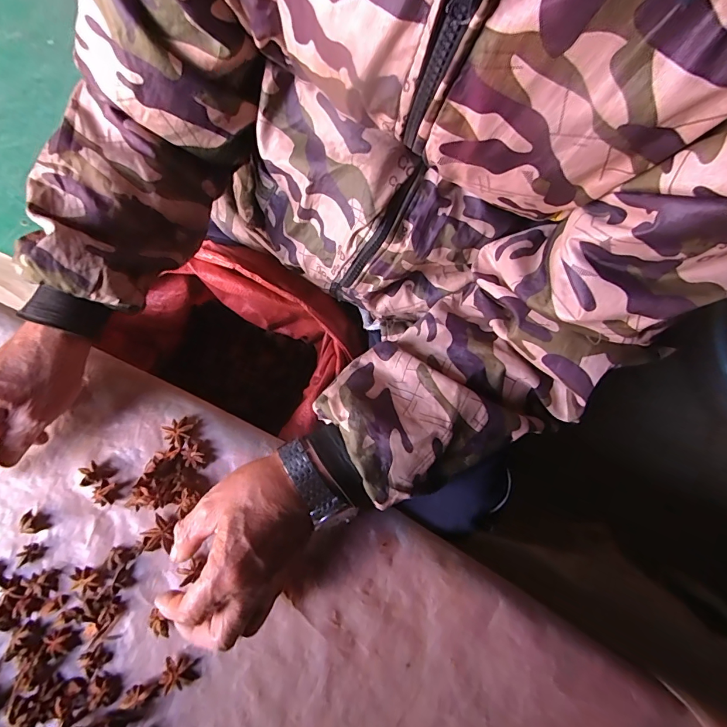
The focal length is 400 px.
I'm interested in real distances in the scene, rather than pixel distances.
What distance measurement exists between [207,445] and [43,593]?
0.17 meters

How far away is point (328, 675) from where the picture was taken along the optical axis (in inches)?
12.51

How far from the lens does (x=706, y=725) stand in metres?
0.29

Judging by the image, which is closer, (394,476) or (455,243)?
(394,476)

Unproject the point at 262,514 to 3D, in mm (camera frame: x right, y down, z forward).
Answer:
(-70, 105, 277)

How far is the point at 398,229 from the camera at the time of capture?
1.042ft

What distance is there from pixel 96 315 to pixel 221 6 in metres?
0.25

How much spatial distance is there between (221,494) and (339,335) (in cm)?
25.2

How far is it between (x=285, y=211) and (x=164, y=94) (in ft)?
0.41

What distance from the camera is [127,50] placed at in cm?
27.3

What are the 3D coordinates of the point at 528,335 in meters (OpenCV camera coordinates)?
(0.120, -0.021, 0.289)

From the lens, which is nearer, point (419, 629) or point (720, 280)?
point (720, 280)

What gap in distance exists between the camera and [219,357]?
0.65 meters

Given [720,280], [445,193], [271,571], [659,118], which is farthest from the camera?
[445,193]

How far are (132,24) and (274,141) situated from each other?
4.42 inches

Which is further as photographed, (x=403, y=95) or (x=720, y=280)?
(x=720, y=280)

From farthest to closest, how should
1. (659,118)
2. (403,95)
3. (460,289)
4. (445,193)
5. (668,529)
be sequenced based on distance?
(668,529)
(460,289)
(445,193)
(403,95)
(659,118)

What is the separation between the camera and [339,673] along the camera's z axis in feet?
1.04

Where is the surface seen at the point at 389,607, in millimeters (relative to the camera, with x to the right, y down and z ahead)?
(21, 201, 330)

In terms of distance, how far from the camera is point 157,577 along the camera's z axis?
0.34 m

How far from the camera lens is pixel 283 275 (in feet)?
1.60

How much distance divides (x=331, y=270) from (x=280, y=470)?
0.18 meters

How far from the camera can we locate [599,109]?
0.18 m
